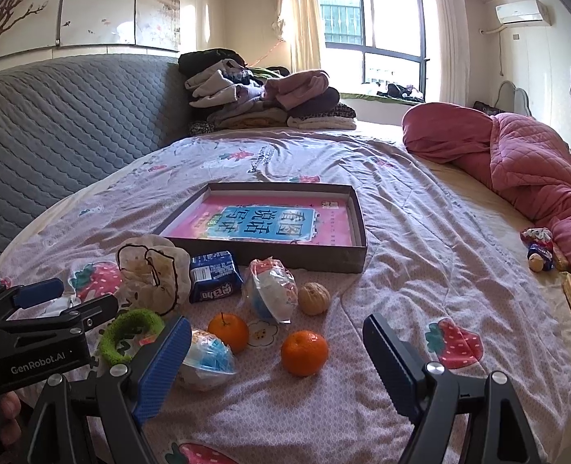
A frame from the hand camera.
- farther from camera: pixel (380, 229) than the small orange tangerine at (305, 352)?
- Yes.
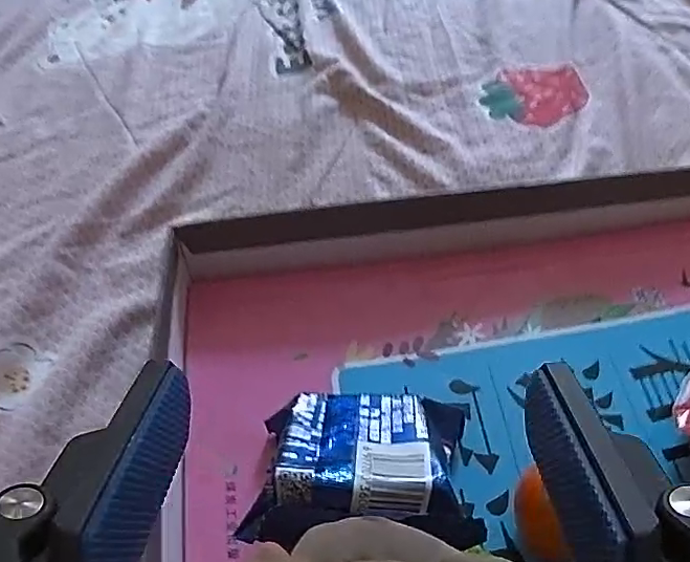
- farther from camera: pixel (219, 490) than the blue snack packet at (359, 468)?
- Yes.
